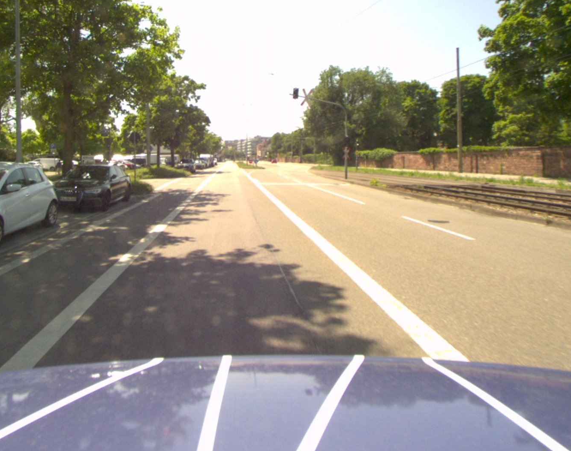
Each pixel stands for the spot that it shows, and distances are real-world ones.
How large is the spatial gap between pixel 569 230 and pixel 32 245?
1287 centimetres

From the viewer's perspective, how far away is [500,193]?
845 inches

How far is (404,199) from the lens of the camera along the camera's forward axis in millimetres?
17968

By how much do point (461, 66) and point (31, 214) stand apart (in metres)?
36.1

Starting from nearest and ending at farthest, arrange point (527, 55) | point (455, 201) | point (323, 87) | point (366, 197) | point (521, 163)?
point (455, 201) < point (366, 197) < point (527, 55) < point (521, 163) < point (323, 87)

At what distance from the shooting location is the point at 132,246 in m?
7.57

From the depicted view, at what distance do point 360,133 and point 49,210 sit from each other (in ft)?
198

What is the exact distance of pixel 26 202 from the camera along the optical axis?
7396 mm

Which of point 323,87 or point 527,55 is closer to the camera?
point 527,55

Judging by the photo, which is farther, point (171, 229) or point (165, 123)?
point (165, 123)

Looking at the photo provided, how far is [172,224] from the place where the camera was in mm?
10038

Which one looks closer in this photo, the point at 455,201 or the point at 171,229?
the point at 171,229

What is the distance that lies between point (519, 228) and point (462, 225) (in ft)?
4.62

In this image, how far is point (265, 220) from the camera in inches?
428

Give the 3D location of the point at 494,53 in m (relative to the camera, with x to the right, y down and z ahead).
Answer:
(13.45, -11.33, 26.44)

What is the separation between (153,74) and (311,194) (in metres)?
9.31

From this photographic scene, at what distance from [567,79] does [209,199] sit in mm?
18795

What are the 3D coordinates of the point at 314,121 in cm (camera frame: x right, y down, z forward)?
(476, -1936, 7185)

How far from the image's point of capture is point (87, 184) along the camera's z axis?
11.7m

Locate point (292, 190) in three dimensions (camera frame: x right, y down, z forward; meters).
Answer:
(0.17, -1.86, 20.85)

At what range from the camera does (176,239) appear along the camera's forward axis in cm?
813

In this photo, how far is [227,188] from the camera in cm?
2101

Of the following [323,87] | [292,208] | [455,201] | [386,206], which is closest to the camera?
[292,208]
